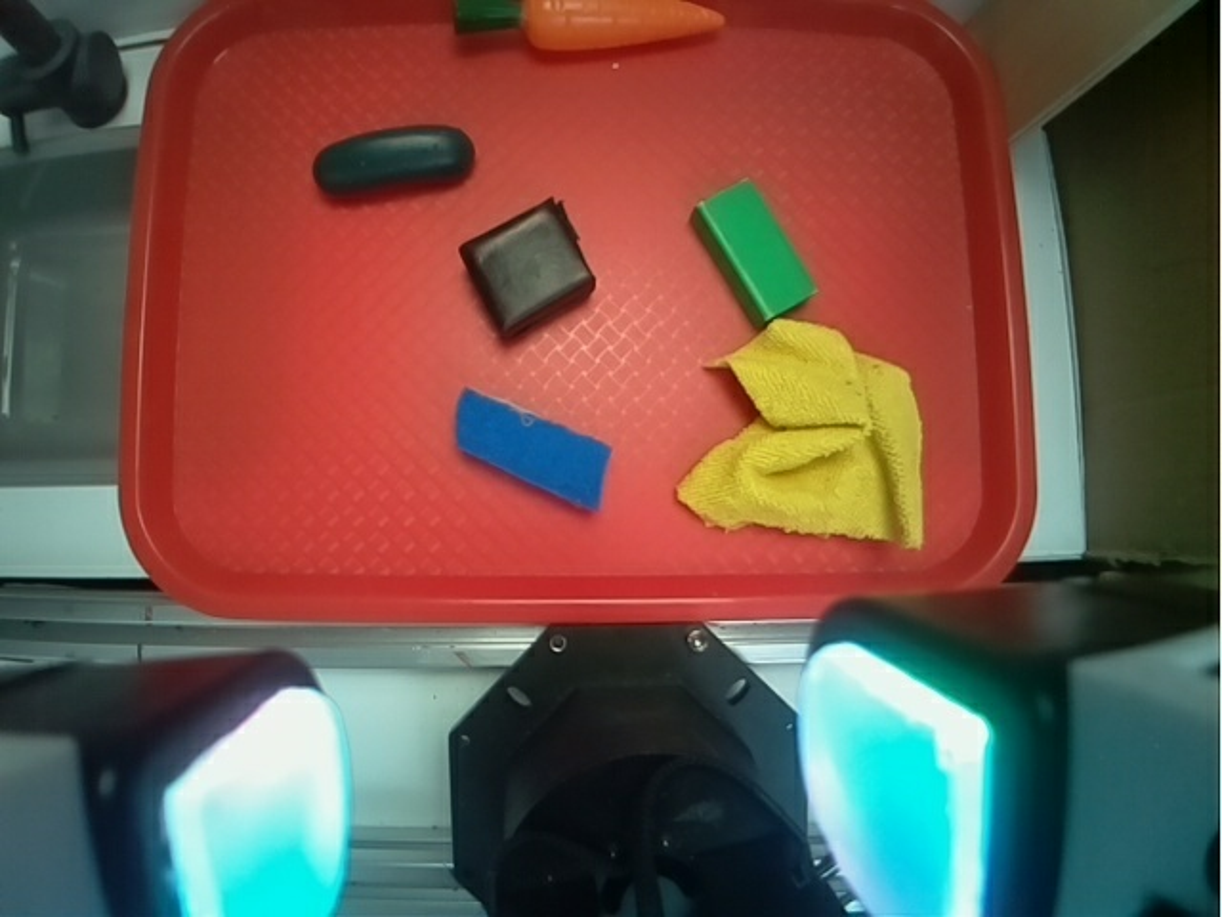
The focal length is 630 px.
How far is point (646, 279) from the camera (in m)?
0.279
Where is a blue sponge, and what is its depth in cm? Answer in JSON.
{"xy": [533, 447], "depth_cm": 25.5}
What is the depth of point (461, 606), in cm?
25.7
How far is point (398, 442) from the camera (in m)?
0.271
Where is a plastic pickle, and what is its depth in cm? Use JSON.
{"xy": [394, 159], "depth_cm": 26.3}
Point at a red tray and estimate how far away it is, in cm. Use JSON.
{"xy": [172, 516], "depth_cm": 26.3}
